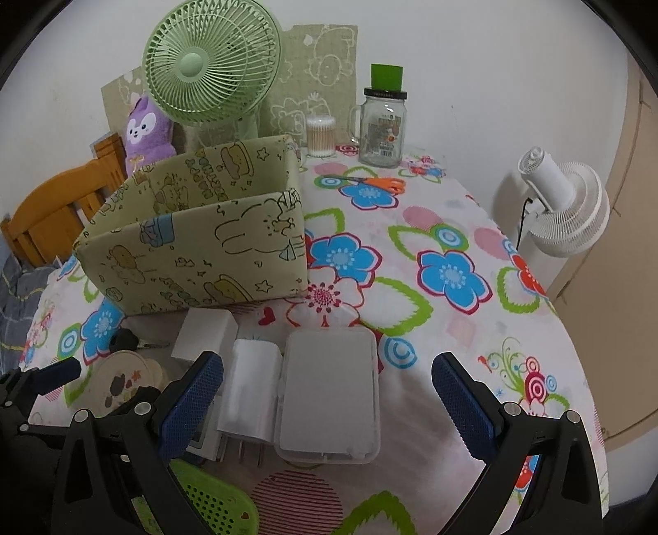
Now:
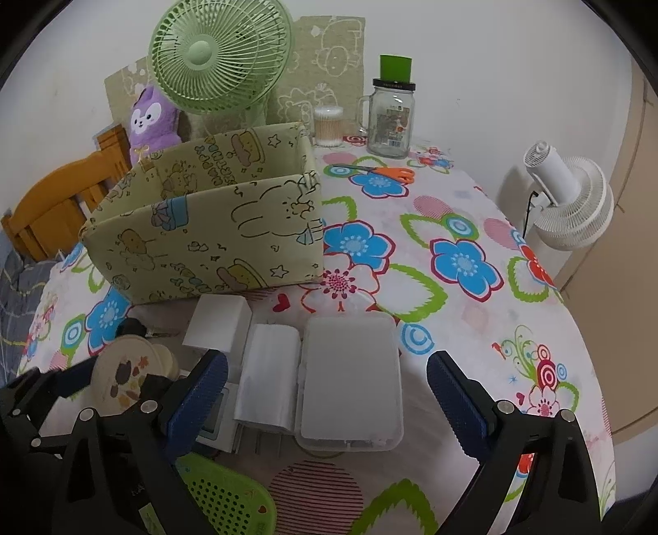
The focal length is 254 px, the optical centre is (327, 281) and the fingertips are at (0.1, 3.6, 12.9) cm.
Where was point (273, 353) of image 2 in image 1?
[254, 367]
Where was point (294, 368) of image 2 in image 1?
[274, 382]
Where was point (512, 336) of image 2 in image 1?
[499, 349]
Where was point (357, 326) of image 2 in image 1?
[336, 341]
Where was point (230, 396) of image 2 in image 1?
[215, 407]
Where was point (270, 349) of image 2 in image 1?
[251, 363]
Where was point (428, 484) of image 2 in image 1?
[409, 497]
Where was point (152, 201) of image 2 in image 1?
[142, 215]
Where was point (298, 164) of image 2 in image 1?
[284, 178]
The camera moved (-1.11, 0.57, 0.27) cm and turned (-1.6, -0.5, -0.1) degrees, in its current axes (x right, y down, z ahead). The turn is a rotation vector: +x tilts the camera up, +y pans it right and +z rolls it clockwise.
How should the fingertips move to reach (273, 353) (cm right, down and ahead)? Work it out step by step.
Same point in image 1: (254, 367)
Lens distortion: too large to triangulate
Depth ≈ 13.1 cm
Right of the camera ≈ -2.9 cm
Down from the camera ≈ 3.9 cm
Offset = (right, down, depth) − fingertips = (-2.9, 3.9, 13.1) − (0.1, 3.6, 12.9) = (-3.0, 0.3, 0.2) cm
Would closing now pinch that exact spot? maybe
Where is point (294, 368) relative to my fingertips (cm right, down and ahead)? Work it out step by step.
Same point in image 1: (274, 382)
Lens distortion: too large to triangulate
Depth ≈ 13.0 cm
Right of the camera ≈ -1.8 cm
Down from the camera ≈ 4.7 cm
Offset = (right, down, depth) − fingertips = (-1.8, 4.7, 13.0) − (0.1, 3.6, 12.9) = (-1.9, 1.1, 0.1) cm
Would closing now pinch that exact spot? maybe
